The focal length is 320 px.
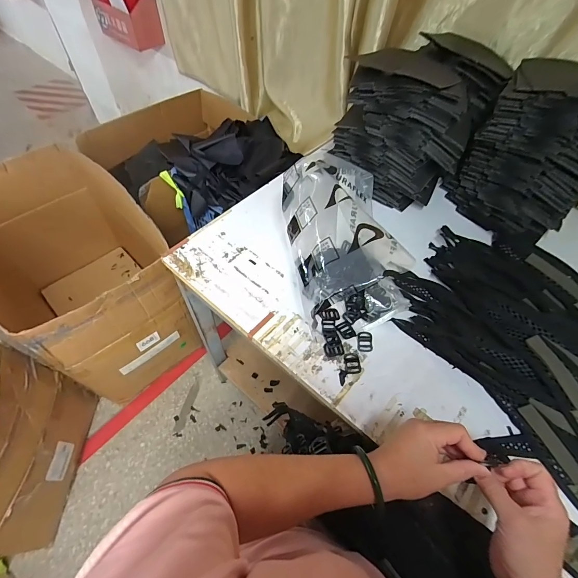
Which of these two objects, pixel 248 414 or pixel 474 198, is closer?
pixel 474 198

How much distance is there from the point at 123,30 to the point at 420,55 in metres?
1.41

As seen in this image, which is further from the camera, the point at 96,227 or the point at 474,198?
the point at 96,227

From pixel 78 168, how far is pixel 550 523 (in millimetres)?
1491

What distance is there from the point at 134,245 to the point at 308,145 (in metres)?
0.91

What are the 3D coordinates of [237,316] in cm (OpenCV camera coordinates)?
(-9.7, 5.1, 60.0)

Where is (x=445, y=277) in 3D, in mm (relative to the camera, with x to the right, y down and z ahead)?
(321, -24, 651)

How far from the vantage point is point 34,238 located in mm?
1220

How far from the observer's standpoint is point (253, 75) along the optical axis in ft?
4.01

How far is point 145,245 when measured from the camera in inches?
58.44

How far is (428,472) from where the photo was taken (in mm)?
335

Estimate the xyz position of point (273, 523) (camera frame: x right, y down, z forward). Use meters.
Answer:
(-0.015, 0.224, 0.304)

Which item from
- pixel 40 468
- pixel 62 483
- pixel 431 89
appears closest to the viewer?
pixel 431 89

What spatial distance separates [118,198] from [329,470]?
1.34 meters

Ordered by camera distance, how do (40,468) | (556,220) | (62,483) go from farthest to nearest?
1. (62,483)
2. (40,468)
3. (556,220)

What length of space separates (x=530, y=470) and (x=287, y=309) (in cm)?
41.1

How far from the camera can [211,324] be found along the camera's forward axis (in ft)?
2.99

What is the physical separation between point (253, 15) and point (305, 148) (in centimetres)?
46.8

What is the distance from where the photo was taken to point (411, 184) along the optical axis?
711 millimetres

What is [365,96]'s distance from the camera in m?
0.64

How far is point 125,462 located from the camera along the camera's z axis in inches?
42.88

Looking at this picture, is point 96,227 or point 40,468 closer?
point 40,468

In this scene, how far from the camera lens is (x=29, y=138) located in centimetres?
192.1
